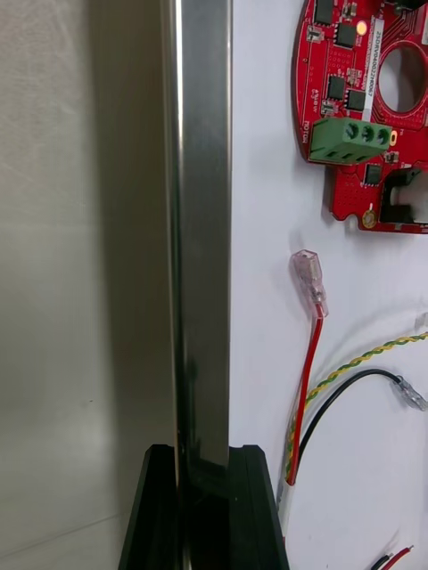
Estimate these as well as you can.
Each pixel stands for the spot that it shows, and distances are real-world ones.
1. Please determine how far apart the point at <81, 427> and the point at <76, 517> are. A rough figure will do.
about 4 centimetres
2. How far off is the point at <81, 427> from whoever took this picture? A rough figure will do.
about 13 centimetres
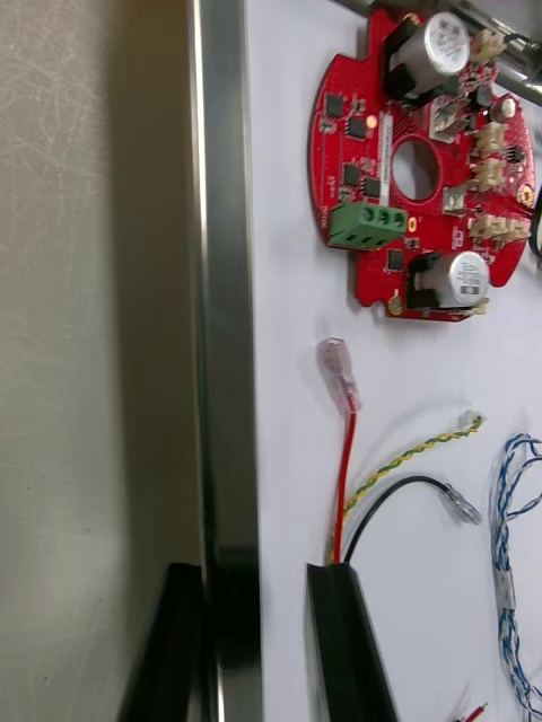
3. Please determine how far apart the table at <90, 340> and the point at <177, 524> are. A rough figure will do.
about 6 centimetres
4. How far off is the point at <81, 184> from whoever took this picture? A rough figure will do.
about 11 centimetres
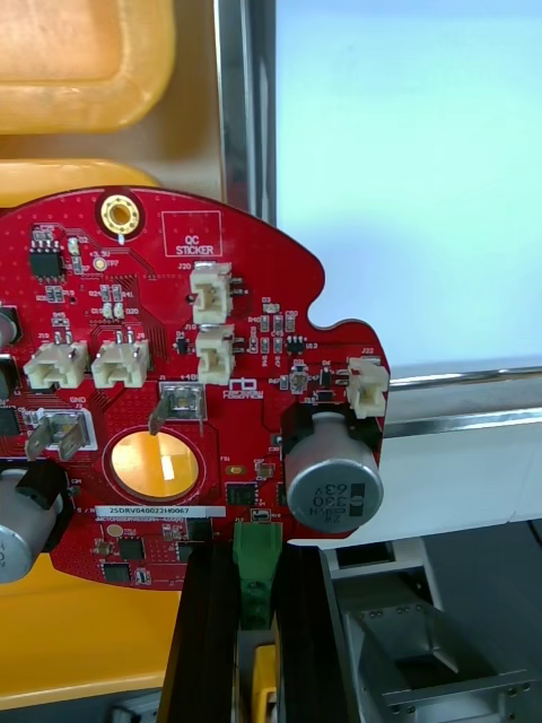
5. Please determine how far apart the point at <346, 201> and the point at <414, 345> are. A rough figure will do.
about 10 centimetres
6. How far off is the metal tray at <242, 113> from whoever took this picture? A rough figure will do.
about 18 centimetres
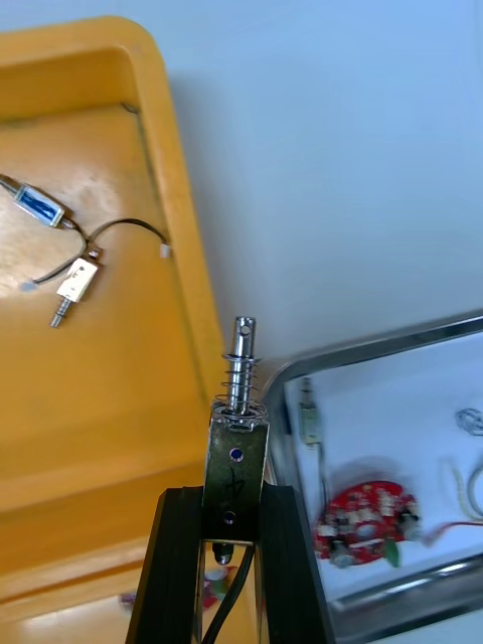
7. Please determine how far apart the point at <132, 475> and the bare table at <331, 151> are. A rough figure will do.
about 29 centimetres
8. How far off is the bare table at <331, 151> from whoever took this picture? A rough figure will do.
about 29 centimetres
